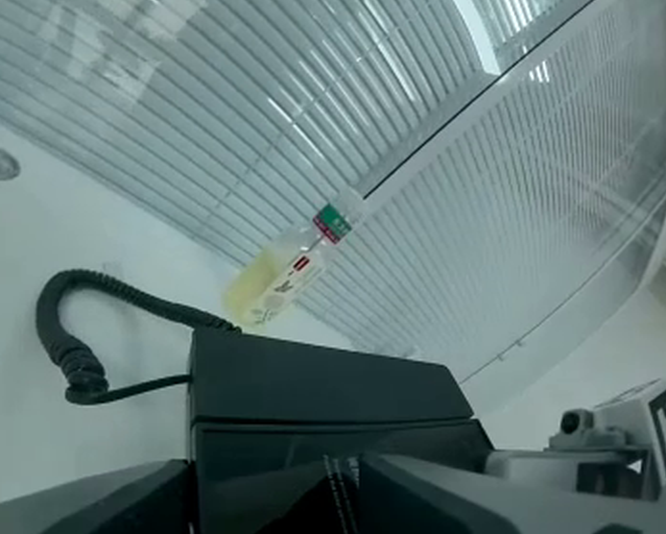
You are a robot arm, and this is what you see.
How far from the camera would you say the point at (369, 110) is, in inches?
Roughly 17.0 in from the viewpoint.
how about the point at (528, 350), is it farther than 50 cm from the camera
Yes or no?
yes
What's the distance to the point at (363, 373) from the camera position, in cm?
Close to 13.0 cm.
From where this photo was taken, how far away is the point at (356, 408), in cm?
11.5 cm.
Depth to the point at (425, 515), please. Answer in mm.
Approximately 62 mm.
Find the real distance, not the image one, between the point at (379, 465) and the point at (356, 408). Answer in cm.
About 3.2 cm, straight-line.
